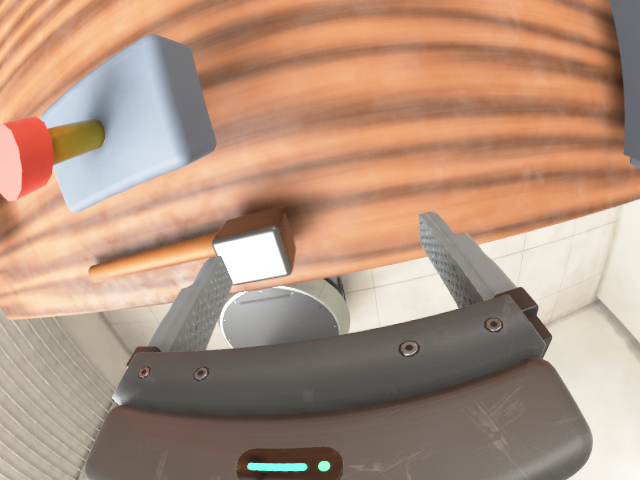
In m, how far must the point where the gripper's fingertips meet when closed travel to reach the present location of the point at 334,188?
0.14

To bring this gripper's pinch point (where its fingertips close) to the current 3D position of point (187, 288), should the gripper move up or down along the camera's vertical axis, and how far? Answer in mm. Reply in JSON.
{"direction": "down", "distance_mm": 18}

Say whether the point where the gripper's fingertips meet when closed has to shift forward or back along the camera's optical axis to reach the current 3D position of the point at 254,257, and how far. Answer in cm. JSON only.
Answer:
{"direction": "forward", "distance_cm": 8.7}

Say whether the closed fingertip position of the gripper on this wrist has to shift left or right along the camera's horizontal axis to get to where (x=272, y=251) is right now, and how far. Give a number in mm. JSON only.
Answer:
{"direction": "left", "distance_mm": 41}

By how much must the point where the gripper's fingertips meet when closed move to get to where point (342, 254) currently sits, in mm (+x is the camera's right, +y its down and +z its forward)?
(25, 10, 159)

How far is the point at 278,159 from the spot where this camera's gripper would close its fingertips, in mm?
146

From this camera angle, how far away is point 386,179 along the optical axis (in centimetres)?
27.3

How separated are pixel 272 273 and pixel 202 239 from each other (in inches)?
3.82

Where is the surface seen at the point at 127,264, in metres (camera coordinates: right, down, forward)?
(-0.241, 0.031, 0.294)

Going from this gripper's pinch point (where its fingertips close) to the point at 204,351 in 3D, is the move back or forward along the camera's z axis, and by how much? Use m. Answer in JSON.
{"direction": "back", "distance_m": 0.085}

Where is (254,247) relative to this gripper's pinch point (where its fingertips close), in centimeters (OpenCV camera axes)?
(-5.6, 0.1, 8.3)

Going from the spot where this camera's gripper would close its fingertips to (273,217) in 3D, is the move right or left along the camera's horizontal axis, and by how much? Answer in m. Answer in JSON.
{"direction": "left", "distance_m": 0.041}

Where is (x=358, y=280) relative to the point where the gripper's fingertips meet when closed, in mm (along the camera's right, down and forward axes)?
(170, 173, 1071)

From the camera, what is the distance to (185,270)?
1.063 ft

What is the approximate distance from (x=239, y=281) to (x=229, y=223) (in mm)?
57

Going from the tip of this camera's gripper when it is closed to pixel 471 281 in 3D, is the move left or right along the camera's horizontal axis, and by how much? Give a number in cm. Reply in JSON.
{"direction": "right", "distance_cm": 5.2}

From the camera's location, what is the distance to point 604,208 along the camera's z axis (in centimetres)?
27.8

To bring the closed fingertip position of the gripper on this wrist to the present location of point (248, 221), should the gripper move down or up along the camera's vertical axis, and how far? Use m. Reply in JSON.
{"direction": "up", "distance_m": 0.023}

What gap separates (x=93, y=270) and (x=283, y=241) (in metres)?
0.30

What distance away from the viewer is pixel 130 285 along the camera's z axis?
13.31 inches
